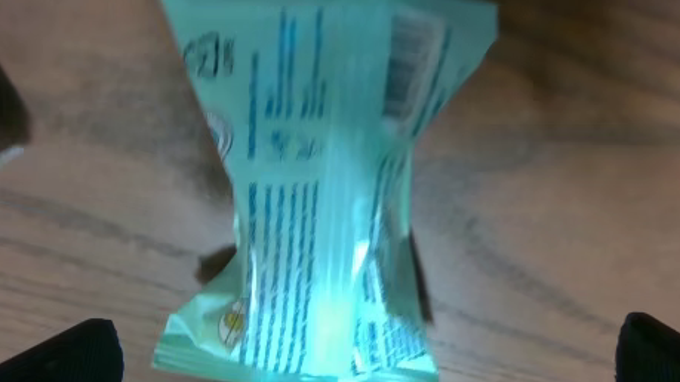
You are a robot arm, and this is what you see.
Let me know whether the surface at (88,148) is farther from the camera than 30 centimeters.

No.

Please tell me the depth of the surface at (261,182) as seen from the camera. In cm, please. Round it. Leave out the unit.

11

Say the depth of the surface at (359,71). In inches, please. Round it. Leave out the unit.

4

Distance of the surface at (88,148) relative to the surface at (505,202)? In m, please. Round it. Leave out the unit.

0.13

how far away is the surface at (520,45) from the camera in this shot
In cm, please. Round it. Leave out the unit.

14

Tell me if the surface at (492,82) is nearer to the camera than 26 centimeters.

Yes.

